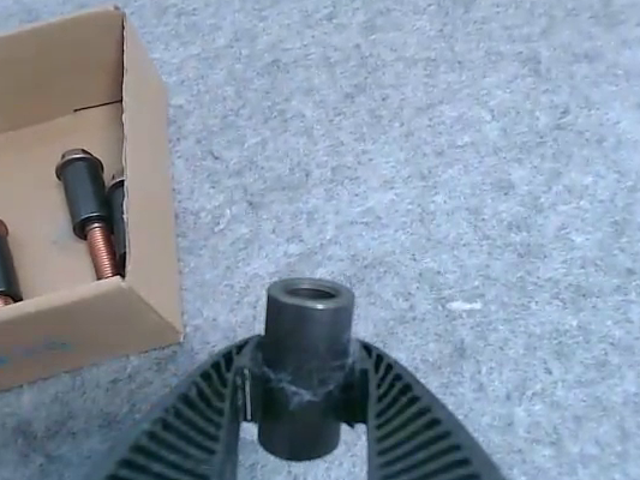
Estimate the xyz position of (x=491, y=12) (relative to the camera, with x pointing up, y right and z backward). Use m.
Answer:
(0.120, 0.090, -0.286)

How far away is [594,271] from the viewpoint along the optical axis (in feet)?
0.671

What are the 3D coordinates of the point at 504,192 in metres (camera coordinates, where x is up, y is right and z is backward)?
(0.020, 0.079, -0.229)

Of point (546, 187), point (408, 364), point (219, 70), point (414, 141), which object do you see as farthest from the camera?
point (219, 70)

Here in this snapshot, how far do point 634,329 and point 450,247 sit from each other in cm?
7.2

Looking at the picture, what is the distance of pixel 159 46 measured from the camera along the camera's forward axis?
1.034 ft

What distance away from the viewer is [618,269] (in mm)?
203

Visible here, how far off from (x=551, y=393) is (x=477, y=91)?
0.475ft

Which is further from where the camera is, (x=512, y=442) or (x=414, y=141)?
(x=414, y=141)

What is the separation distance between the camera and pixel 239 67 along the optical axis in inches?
11.61

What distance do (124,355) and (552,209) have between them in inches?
7.22

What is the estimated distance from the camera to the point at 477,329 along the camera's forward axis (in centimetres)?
20.1

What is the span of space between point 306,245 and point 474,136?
0.092m

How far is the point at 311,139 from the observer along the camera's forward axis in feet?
0.857

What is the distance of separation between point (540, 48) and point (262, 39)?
14.7cm

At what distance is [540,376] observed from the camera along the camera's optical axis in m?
0.188

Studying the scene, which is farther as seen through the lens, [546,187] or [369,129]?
[369,129]

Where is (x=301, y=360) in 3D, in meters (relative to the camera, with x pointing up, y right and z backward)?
(-0.025, -0.004, -0.112)

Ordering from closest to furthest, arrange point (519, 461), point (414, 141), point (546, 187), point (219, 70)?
point (519, 461), point (546, 187), point (414, 141), point (219, 70)

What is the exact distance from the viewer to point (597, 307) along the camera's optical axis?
19.7 cm

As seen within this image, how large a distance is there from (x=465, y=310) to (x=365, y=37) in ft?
0.534

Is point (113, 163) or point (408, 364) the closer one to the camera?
point (408, 364)

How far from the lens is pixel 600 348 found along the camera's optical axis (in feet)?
0.622
